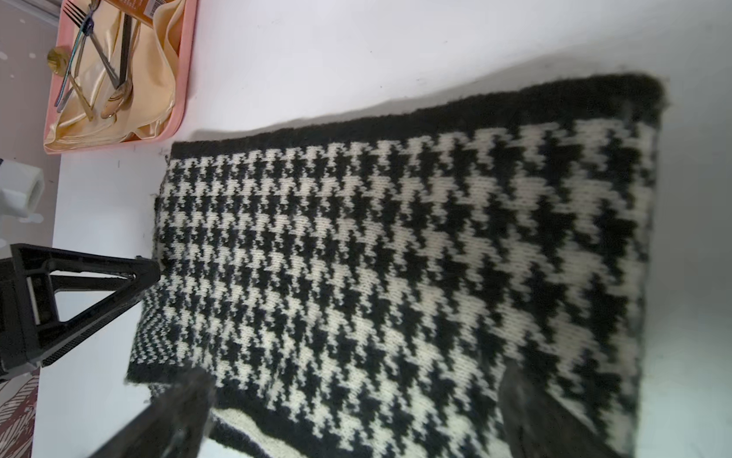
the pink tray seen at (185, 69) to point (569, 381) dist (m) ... 0.376
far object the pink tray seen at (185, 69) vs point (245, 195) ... pink tray seen at (185, 69)
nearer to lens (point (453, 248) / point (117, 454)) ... point (117, 454)
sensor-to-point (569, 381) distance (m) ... 0.142
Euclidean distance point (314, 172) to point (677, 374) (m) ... 0.203
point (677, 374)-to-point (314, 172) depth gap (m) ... 0.076
